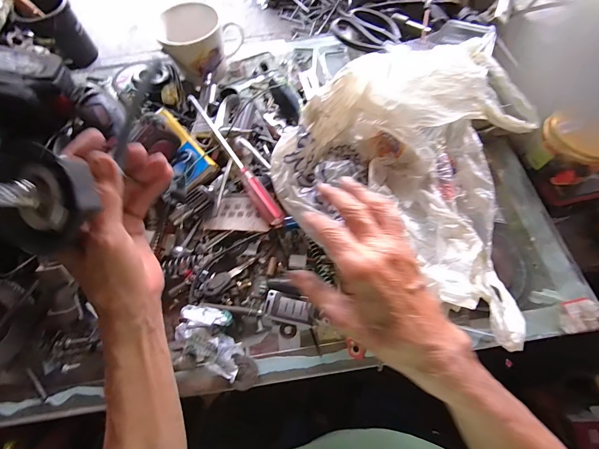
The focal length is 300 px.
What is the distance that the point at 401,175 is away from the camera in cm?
35.0

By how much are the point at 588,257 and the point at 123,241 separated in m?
0.630

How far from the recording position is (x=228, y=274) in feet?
1.153

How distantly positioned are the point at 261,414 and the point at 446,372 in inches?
42.87

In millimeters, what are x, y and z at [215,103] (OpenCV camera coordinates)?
(-126, -183, 454)

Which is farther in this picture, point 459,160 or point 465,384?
point 459,160

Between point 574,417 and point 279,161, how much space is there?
1.094m

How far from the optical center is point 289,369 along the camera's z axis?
0.322 m

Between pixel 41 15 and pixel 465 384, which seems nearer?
pixel 465 384

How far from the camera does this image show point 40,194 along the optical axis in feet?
0.626

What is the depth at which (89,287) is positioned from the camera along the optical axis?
20.9 cm

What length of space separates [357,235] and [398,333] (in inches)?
2.91

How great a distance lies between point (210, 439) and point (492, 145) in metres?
1.205

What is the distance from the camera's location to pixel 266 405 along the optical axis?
1101mm

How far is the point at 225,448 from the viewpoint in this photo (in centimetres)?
103.9

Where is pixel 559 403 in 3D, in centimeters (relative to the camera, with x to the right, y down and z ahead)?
(75.8, 52.3, 88.0)

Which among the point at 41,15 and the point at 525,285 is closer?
the point at 525,285

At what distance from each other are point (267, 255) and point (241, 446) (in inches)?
39.92

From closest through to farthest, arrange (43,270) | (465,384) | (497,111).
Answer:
(465,384) < (497,111) < (43,270)

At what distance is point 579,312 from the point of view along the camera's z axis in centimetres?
32.6

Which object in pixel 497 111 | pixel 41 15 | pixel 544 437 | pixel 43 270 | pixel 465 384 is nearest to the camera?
pixel 465 384

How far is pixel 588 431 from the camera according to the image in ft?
2.626

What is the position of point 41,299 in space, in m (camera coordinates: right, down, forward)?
(-0.295, 0.086, 0.345)
